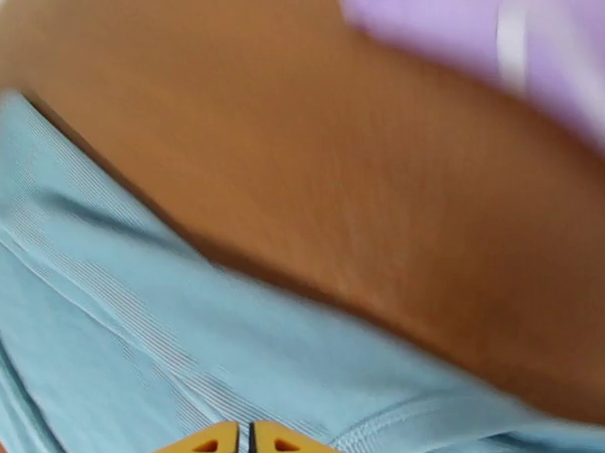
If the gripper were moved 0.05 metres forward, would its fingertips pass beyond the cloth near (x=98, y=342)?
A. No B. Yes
A
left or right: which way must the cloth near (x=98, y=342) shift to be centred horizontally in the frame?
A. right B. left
A
